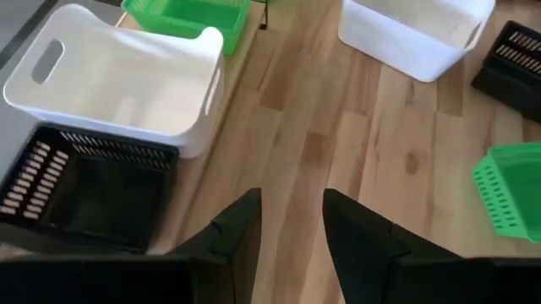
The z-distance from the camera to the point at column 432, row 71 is 41.4 centimetres.
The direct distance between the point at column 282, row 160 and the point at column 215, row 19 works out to 26.1 centimetres.
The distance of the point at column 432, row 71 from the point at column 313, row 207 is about 27.9 centimetres.
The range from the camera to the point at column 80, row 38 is 33.6 centimetres.
